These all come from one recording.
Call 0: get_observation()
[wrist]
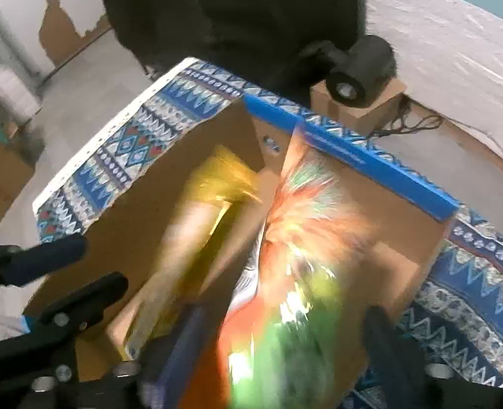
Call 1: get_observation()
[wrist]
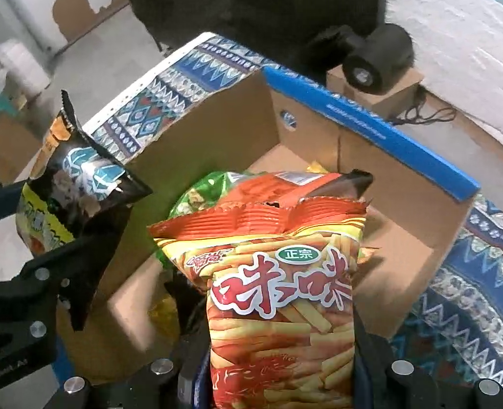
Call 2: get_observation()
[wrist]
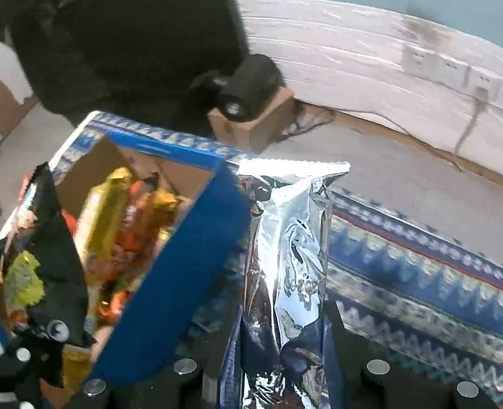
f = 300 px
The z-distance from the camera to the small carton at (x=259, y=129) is 0.884m.
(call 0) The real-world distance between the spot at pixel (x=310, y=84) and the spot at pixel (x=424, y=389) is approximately 0.822m.
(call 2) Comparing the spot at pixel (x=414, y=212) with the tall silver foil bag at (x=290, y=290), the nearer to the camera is the tall silver foil bag at (x=290, y=290).
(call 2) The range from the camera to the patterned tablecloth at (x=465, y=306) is 0.251m.
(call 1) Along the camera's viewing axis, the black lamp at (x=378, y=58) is 0.630m out.
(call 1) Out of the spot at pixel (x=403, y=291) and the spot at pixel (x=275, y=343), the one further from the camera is the spot at pixel (x=403, y=291).
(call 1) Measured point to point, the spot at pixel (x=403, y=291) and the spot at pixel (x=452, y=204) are 0.094m apart.
